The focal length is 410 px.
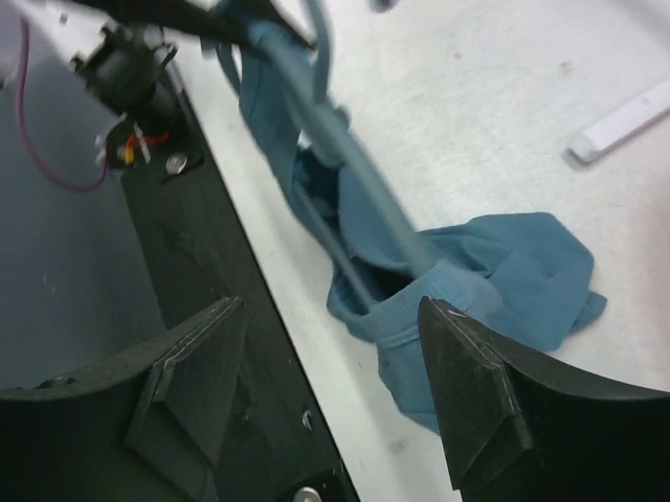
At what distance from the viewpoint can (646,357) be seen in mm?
386

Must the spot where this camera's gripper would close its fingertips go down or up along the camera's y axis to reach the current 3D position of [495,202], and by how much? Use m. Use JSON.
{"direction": "up", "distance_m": 0.072}

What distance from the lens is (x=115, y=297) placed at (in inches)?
20.67

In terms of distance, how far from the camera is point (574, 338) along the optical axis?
1.323ft

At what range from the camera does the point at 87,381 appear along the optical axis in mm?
73

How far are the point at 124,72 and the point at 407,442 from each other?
50.7cm

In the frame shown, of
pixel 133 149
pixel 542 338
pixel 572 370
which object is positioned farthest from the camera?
pixel 133 149

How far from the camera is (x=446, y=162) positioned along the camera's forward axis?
1.605 feet

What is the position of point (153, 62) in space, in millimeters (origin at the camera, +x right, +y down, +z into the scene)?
(-215, -224, 489)

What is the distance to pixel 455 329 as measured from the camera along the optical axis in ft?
0.358

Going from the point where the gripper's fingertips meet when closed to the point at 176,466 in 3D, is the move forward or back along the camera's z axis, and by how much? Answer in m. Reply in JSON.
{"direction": "back", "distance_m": 0.061}

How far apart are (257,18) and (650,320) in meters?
0.436

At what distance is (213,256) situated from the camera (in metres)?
0.514

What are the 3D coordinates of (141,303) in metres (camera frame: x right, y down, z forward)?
(-0.240, 0.068, 0.514)

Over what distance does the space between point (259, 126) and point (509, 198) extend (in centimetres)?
32.0

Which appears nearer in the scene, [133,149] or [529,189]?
[529,189]

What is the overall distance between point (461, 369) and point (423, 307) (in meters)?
0.044

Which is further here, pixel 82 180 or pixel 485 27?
pixel 82 180

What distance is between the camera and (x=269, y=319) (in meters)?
0.474

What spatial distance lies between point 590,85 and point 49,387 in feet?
1.918

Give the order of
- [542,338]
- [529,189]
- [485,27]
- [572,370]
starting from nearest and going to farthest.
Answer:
[572,370]
[542,338]
[529,189]
[485,27]

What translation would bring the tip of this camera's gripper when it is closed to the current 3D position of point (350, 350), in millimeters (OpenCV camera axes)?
(22, 91, 295)

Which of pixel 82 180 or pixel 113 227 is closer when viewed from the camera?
pixel 113 227

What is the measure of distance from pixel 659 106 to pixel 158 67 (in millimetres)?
571

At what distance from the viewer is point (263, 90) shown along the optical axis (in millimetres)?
234

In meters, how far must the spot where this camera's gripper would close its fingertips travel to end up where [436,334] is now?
0.041

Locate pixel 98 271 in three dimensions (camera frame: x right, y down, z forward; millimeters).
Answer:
(-310, 29, 543)
